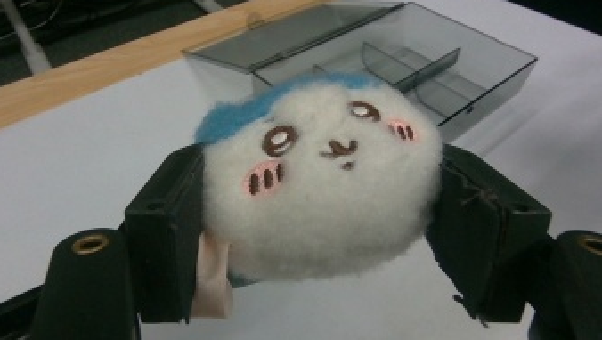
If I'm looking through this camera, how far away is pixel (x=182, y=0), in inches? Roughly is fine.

70 inches, roughly.

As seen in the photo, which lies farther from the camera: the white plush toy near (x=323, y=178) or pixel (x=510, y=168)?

pixel (x=510, y=168)

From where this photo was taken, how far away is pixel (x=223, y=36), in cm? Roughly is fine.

The camera is 39 centimetres from pixel (x=223, y=36).

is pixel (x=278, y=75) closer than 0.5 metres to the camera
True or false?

True

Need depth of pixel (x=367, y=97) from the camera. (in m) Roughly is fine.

Estimated at 0.08 metres.

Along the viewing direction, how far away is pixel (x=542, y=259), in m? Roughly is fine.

Close to 0.07 metres.

